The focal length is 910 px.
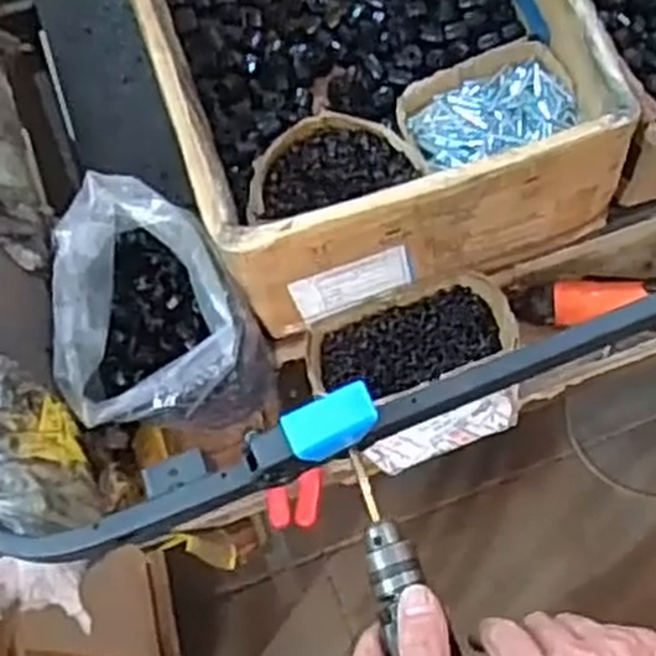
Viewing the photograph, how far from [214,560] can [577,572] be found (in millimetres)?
725

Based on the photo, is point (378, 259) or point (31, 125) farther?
point (31, 125)

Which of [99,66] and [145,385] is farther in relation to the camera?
[99,66]

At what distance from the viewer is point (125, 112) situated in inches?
40.42

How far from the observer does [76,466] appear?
69.2 cm

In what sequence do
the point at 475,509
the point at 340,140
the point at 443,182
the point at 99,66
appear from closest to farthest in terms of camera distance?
the point at 443,182 < the point at 340,140 < the point at 99,66 < the point at 475,509

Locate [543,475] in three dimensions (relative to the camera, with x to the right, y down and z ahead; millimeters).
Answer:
(344, 236, 1409)

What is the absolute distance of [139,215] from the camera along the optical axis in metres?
0.761

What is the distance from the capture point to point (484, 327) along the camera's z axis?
0.818 m

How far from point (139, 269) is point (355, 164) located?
20.8 centimetres

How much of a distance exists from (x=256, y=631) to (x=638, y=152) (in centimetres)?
97.8

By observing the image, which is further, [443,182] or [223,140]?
[223,140]

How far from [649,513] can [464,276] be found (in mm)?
727

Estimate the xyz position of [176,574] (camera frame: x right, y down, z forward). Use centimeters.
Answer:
(-21.7, 36.6, 139.6)

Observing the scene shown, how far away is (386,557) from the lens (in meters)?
0.552

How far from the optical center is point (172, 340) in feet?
2.681

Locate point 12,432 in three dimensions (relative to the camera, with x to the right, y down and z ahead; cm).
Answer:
(-21.0, 7.3, 66.8)

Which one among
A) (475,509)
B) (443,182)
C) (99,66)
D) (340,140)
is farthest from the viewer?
(475,509)

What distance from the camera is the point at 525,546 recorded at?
140.3 centimetres

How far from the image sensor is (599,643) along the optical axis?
488 millimetres

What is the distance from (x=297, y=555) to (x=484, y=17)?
90.0 cm

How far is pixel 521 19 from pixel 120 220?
43.0 cm

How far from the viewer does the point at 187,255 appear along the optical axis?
2.464 ft
